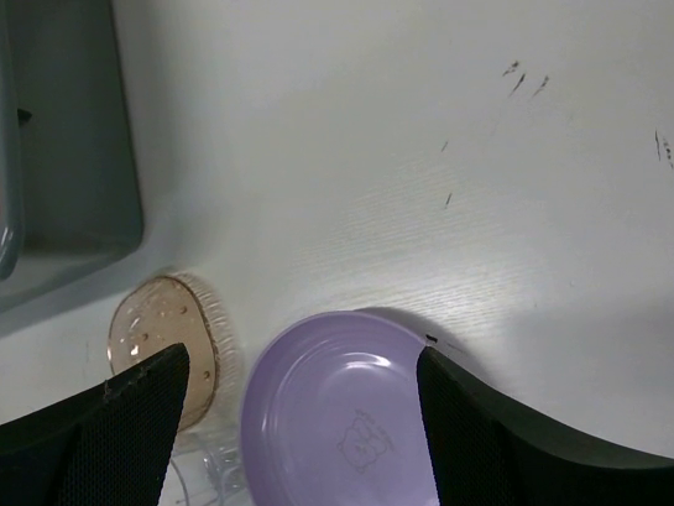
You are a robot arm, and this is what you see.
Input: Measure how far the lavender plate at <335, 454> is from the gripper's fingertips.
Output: 0.24 metres
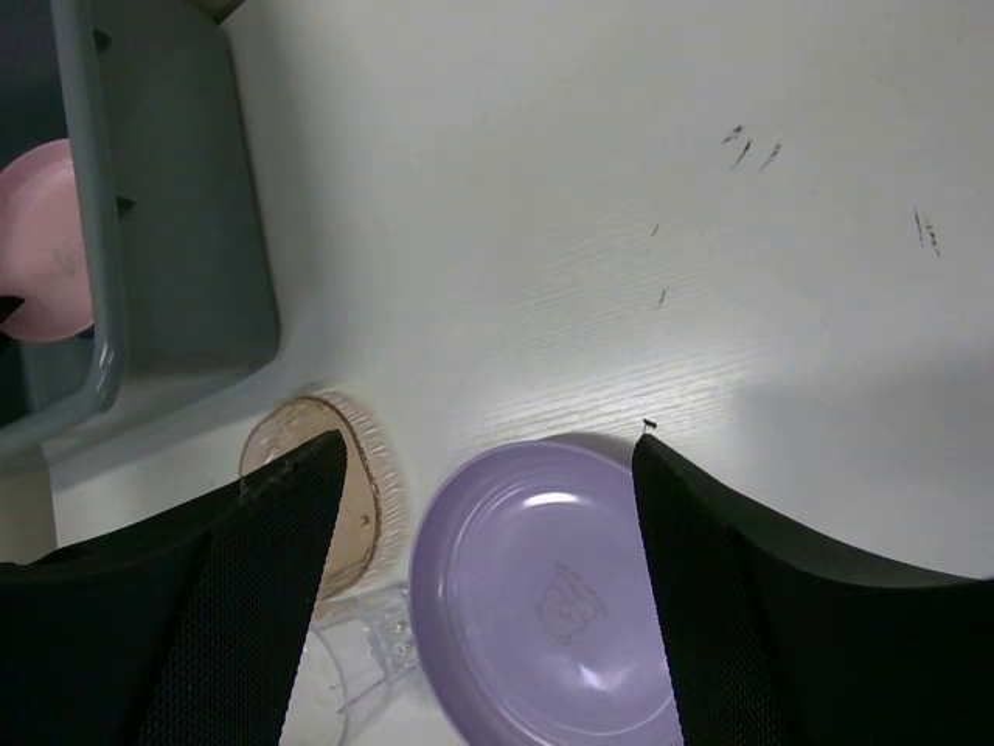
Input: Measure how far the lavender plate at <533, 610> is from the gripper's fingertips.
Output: 0.24 metres
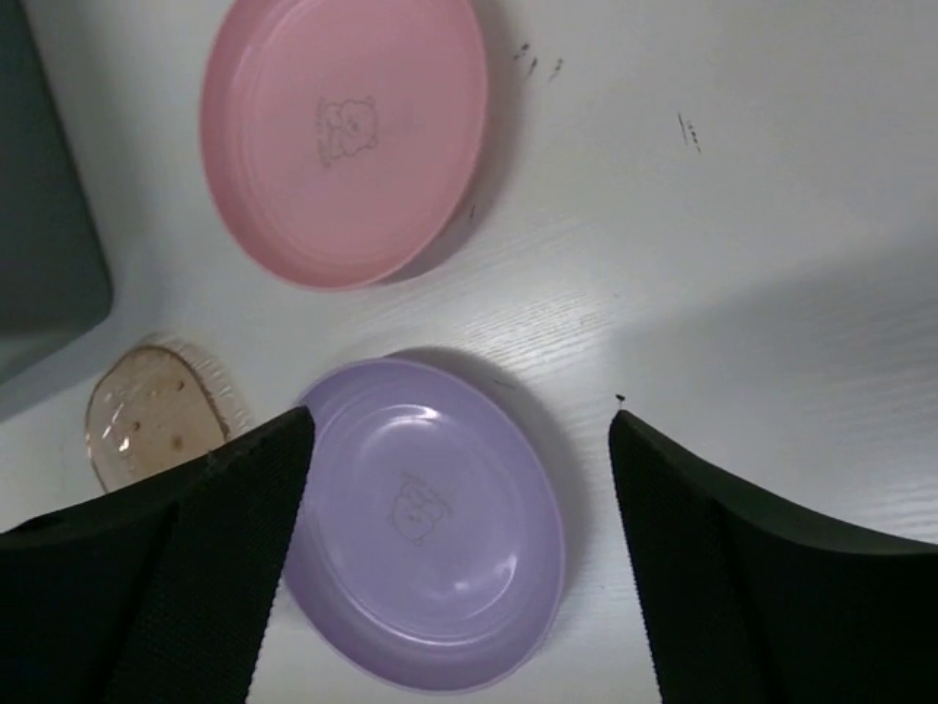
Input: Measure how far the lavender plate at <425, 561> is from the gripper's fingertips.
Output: 0.23 metres
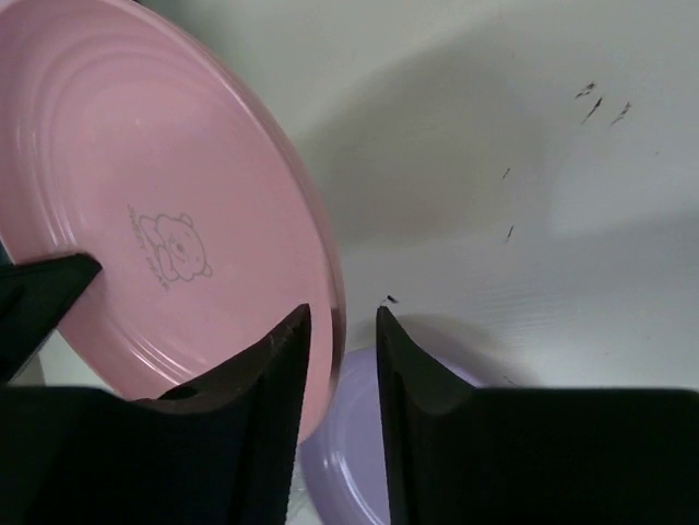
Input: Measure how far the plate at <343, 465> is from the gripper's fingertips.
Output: 0.26 metres
